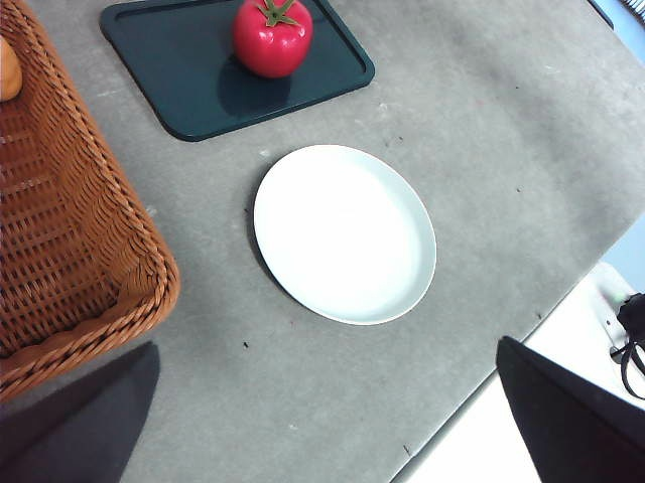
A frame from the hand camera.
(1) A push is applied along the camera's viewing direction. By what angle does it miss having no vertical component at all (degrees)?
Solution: 57 deg
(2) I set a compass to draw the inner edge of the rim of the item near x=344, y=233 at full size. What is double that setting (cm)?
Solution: 17.6cm
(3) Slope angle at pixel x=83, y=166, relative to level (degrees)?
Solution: 67 deg
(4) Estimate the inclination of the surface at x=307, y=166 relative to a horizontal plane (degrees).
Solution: 22 deg
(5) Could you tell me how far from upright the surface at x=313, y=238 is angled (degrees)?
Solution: 89 deg
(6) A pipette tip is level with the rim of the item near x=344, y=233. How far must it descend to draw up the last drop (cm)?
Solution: 1.3cm
